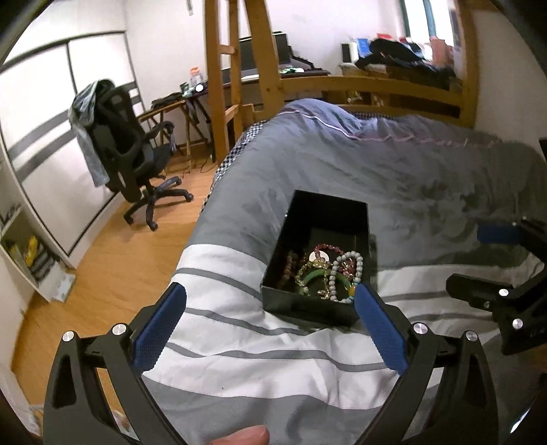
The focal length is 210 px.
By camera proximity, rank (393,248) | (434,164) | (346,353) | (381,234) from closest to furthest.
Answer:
(346,353), (393,248), (381,234), (434,164)

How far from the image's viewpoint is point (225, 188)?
0.39 meters

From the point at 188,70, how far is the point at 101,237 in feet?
6.07

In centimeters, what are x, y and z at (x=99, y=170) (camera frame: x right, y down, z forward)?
(-100.9, -33.7, 90.1)

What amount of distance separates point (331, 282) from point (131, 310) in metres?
1.08

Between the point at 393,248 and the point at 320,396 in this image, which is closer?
the point at 320,396

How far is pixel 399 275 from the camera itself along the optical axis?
0.26 meters

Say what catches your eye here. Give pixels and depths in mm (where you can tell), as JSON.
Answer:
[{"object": "green bangle", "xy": [316, 275]}, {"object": "pale bead bracelet", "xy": [346, 259]}, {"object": "black office chair", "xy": [130, 151], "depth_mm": 1002}, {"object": "wooden ladder", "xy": [236, 79], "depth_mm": 727}, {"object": "open black box", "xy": [308, 310], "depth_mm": 219}]

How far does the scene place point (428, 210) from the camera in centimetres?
33.8

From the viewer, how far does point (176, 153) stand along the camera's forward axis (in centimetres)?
223.9

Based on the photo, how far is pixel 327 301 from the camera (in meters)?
0.20

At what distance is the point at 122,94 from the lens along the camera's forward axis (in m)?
0.78

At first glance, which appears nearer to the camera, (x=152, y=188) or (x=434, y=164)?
(x=434, y=164)

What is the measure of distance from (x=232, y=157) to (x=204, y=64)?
174.6 centimetres

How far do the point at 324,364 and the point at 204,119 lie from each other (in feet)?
7.32

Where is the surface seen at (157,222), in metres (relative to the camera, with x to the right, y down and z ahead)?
(-0.827, -0.039, 1.377)

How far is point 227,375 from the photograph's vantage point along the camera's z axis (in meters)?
0.15

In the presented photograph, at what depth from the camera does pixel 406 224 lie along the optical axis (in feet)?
1.09
